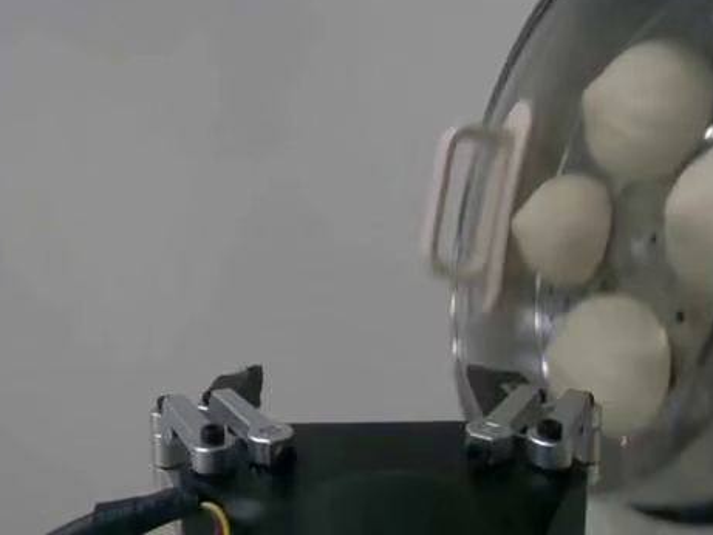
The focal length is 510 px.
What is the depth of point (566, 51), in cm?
32.5
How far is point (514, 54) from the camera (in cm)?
35.9
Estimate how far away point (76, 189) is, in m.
0.595
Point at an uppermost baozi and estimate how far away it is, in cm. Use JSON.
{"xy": [648, 101], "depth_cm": 26.5}
